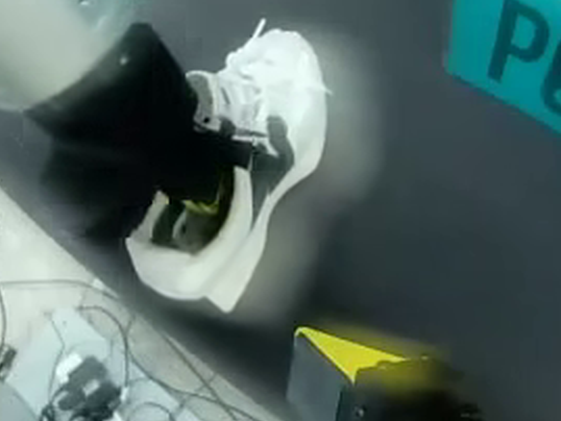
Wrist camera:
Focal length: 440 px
* **relative depth the point at x=438, y=19 wrt the point at x=484, y=196:** 3 in
* **the point at x=190, y=342 range from camera:** 15 in
* **camera depth of the point at x=209, y=336:** 15 in
